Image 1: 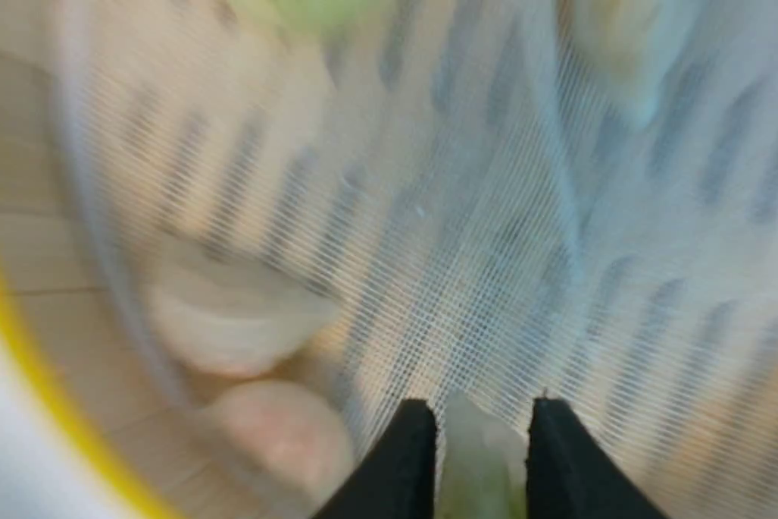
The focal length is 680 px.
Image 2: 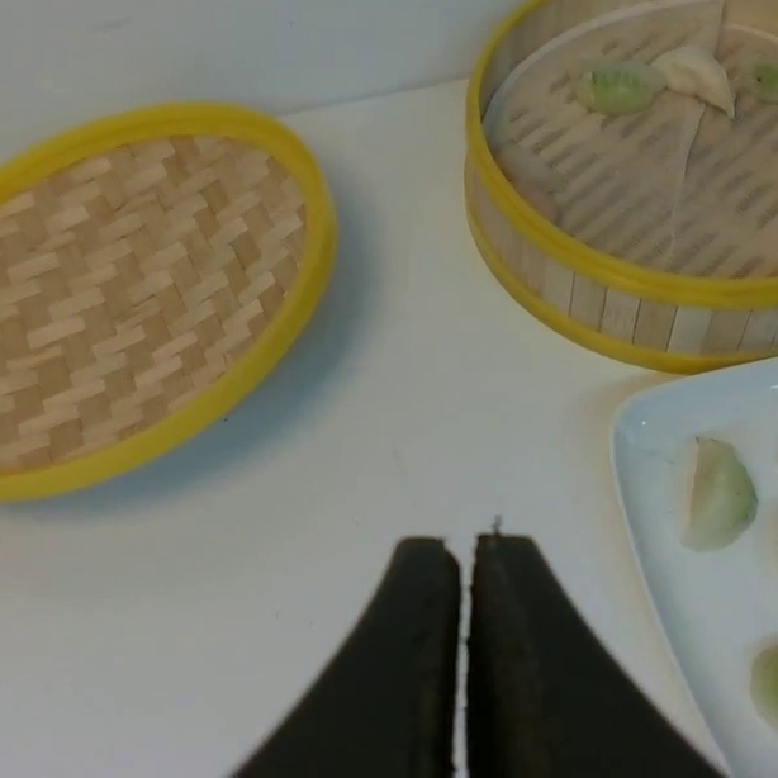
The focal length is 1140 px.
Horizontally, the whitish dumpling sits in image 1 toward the left.
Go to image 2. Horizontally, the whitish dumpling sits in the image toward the right.
